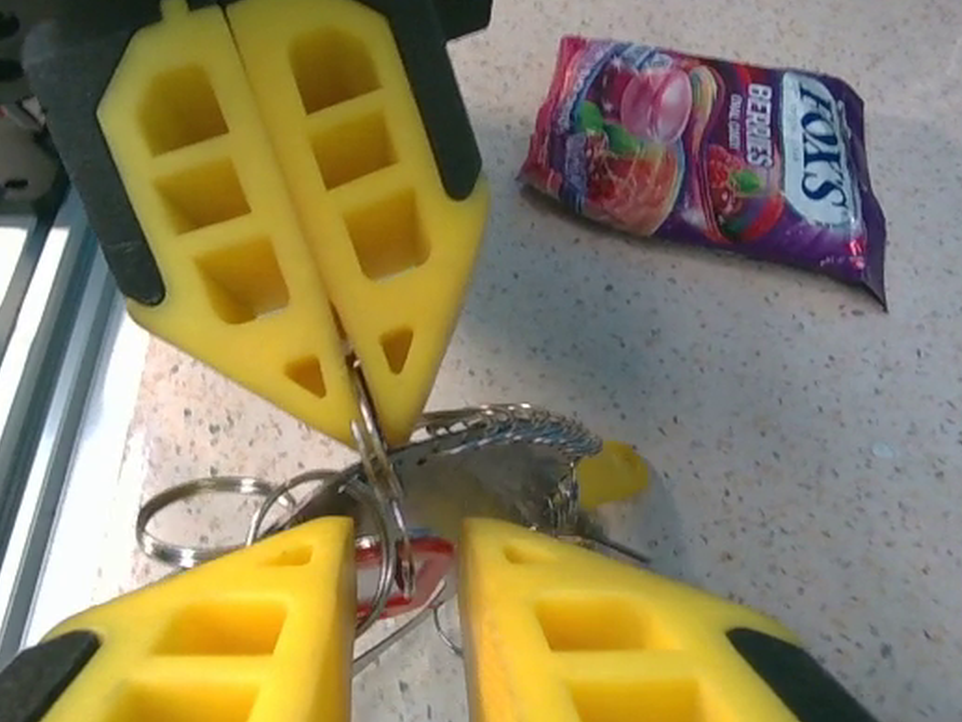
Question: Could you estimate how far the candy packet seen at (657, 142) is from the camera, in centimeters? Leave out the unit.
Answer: 32.4

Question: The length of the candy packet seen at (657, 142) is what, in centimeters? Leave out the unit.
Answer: 15.5

